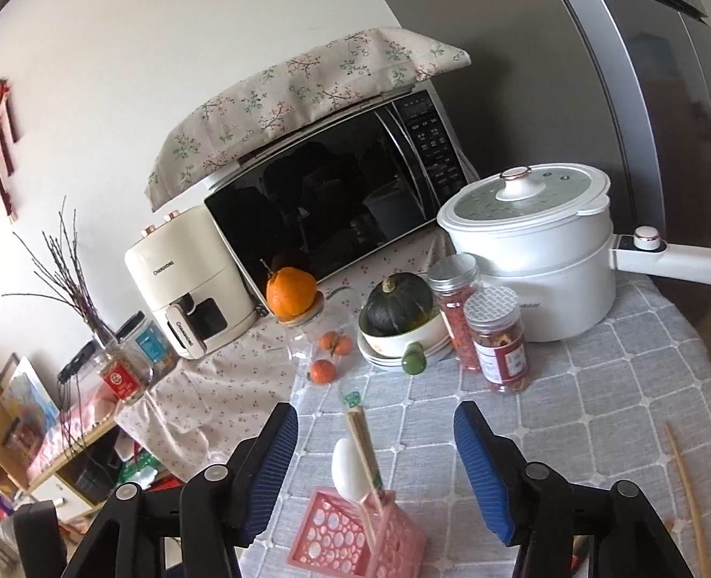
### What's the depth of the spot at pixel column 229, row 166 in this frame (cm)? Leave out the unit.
49

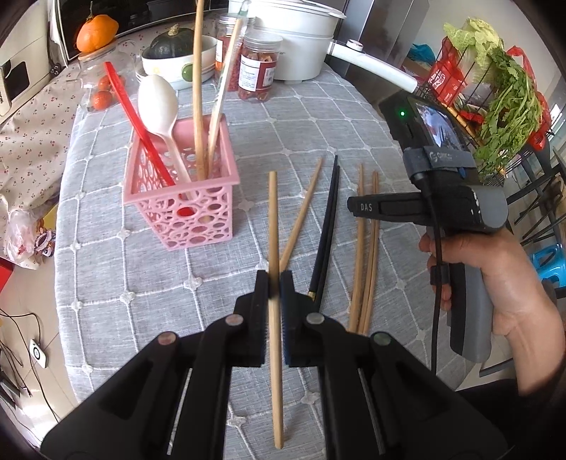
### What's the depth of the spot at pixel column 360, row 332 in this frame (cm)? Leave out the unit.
19

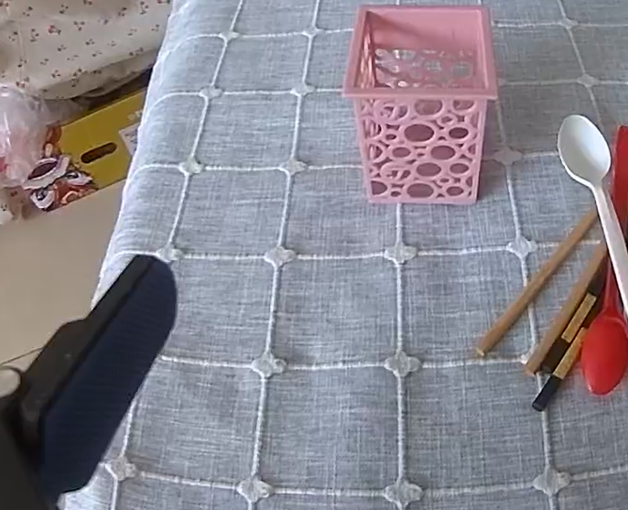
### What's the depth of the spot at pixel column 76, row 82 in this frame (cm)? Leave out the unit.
66

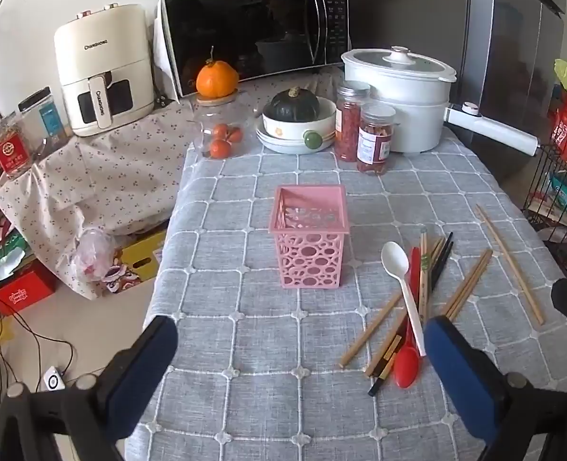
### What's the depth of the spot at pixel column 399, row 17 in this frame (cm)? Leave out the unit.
62

